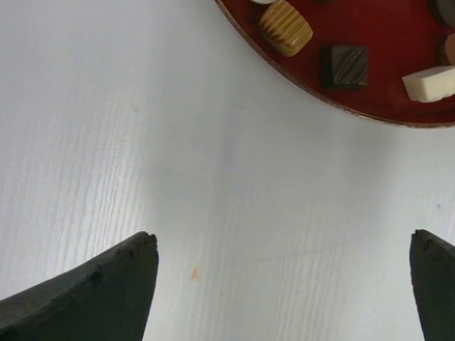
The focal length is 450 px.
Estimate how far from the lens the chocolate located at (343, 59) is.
About 0.263m
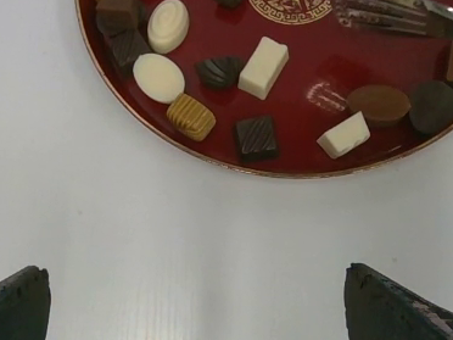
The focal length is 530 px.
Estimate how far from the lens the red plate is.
About 0.352m
